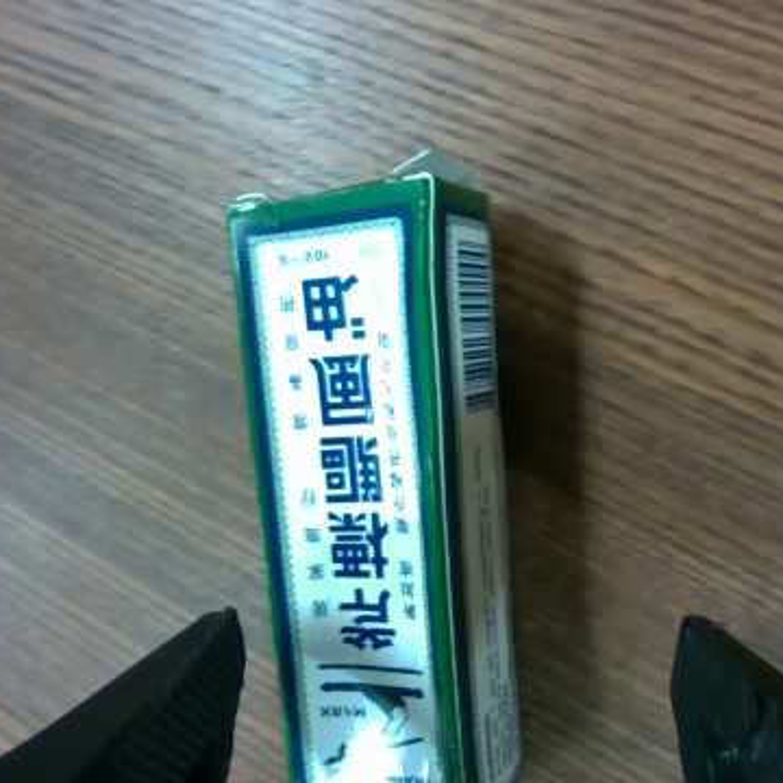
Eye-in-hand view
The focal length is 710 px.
In the camera image, which side of the gripper is the green box @ (359, 259) on: left or right? Answer: left
Quick check: is the barcode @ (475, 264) more than 4.2in away from the fingertips on the gripper, as the crow flies? (yes/no) Answer: no
